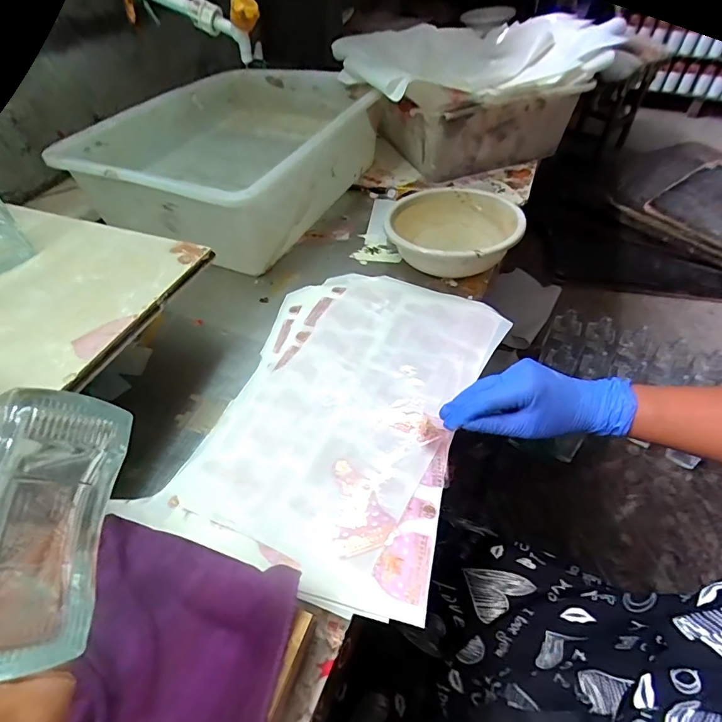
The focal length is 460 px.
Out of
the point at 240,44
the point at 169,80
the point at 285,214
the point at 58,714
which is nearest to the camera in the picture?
the point at 58,714

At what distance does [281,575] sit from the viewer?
13.33 inches

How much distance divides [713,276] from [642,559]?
1.183 meters

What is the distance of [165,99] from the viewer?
818 millimetres

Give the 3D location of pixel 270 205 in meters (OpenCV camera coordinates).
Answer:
(-0.116, -0.200, 0.587)

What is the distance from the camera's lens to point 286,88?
886mm

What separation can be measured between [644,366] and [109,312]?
1028mm

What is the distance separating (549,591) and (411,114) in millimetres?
719

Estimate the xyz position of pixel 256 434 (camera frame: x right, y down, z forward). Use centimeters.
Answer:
(-11.2, 7.9, 48.8)

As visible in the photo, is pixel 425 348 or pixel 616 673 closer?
pixel 616 673

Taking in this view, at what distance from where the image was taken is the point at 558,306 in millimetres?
1549

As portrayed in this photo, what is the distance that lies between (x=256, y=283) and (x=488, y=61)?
0.714 metres

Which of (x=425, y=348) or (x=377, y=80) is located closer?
(x=425, y=348)

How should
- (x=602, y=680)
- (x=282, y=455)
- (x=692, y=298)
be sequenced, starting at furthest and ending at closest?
(x=692, y=298), (x=282, y=455), (x=602, y=680)

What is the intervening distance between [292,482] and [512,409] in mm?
223

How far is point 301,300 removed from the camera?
0.622m

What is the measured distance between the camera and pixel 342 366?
1.748 feet

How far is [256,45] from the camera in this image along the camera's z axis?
1172mm

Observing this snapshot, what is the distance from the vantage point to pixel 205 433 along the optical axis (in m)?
0.506

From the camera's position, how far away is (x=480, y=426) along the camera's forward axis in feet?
1.431

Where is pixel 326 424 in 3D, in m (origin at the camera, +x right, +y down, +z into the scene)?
(-0.037, 0.068, 0.486)

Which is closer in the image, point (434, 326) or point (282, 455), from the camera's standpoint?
point (282, 455)

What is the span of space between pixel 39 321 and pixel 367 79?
0.645 metres
